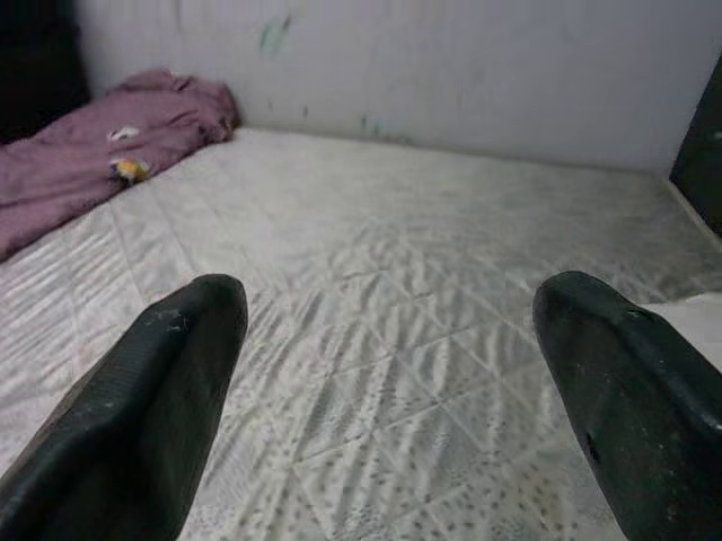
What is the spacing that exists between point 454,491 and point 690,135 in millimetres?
1061

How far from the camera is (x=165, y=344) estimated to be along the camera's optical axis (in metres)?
0.068

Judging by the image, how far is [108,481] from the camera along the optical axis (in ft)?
0.187

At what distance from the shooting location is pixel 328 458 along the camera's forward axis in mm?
486

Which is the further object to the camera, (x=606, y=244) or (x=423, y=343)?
(x=606, y=244)

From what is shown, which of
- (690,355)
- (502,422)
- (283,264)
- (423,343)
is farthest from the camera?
(283,264)

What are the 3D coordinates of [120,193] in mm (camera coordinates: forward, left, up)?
(1013, 539, 171)

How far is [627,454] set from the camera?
7.0cm

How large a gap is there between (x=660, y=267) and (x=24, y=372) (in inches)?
39.34

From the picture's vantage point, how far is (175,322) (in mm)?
73

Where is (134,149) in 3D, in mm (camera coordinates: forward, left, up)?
(1136, 568, 302)

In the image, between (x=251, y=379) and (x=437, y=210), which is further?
(x=437, y=210)

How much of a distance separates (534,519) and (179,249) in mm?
686

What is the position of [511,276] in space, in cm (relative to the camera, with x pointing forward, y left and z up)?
(78.1, -25.2, -1.1)

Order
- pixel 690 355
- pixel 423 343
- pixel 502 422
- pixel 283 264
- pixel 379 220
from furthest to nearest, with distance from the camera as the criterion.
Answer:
pixel 379 220 → pixel 283 264 → pixel 423 343 → pixel 502 422 → pixel 690 355

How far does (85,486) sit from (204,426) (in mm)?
26

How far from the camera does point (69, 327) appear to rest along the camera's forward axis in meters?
0.650

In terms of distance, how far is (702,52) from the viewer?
3.324 ft

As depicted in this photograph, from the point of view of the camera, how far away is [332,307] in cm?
69.6

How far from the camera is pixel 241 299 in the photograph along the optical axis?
102 millimetres

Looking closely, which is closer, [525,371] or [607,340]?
[607,340]

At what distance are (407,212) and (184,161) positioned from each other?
607 mm

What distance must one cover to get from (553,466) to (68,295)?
71.7cm
